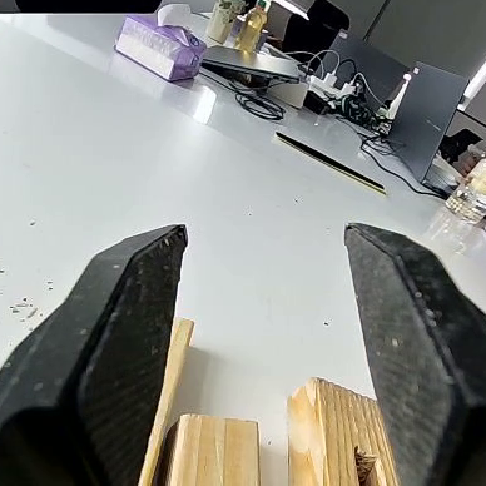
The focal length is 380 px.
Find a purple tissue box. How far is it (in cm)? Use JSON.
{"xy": [162, 46], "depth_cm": 56.7}
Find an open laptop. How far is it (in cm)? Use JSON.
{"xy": [422, 117], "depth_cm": 92.7}
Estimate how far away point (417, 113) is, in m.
0.95
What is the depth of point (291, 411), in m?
0.20
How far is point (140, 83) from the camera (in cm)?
52.1
